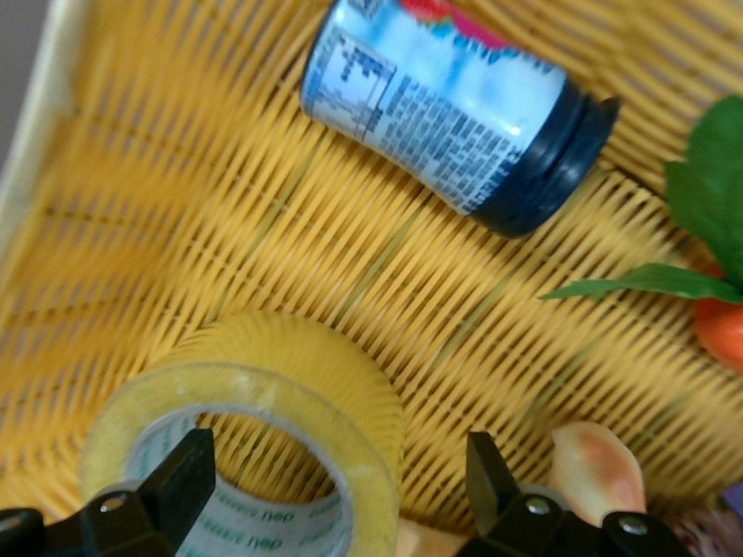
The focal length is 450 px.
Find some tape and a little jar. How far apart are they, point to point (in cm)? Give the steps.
Tape: pixel (250, 436), depth ≈ 20.2 cm
Little jar: pixel (457, 123), depth ≈ 11.6 cm
Difference in the image plane ≈ 13.6 cm
Depth difference = 20.2 - 11.6 = 8.6 cm
Total distance = √(difference in the image plane² + depth difference²) = √(13.6² + 8.6²) = 16.1 cm
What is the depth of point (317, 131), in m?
0.166
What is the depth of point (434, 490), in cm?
19.9
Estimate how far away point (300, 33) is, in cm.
15.9
